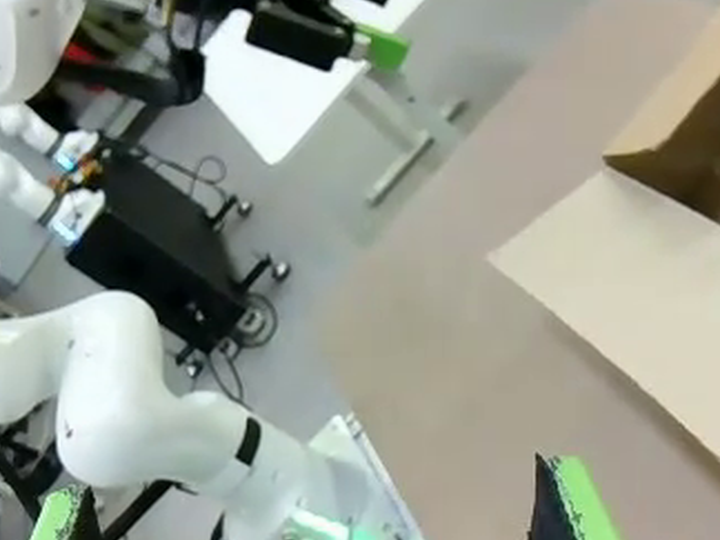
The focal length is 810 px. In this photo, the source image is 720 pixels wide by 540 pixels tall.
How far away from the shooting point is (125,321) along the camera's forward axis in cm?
81.4

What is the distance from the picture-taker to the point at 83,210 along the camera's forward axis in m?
2.493

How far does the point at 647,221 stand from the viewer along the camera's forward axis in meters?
0.571

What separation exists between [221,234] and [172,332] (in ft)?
2.454

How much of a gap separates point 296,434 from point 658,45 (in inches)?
73.59

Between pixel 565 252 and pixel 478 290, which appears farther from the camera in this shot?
pixel 478 290

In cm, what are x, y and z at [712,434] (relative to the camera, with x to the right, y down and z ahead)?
(19.9, 9.0, 42.1)

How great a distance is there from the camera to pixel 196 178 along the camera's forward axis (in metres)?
4.120

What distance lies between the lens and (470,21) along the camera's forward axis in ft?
10.408

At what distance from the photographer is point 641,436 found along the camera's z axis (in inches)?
23.50

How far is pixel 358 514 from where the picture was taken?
0.922 m

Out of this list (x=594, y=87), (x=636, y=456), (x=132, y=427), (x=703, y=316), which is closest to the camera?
(x=703, y=316)

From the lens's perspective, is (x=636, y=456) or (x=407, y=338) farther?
(x=407, y=338)

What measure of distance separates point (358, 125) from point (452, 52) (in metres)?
0.518

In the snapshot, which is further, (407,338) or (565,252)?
(407,338)

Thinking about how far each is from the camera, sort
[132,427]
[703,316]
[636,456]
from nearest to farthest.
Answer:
[703,316], [636,456], [132,427]

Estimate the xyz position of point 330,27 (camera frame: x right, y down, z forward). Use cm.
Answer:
(-1.7, -15.4, 50.2)

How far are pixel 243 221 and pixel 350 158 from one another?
64.1 centimetres

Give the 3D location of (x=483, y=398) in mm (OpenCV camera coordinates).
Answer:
(115, 118, 736)

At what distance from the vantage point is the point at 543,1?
286.9 centimetres

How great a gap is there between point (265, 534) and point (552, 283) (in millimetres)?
500

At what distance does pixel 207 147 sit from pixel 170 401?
154.37 inches

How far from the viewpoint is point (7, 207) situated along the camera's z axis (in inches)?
101.90
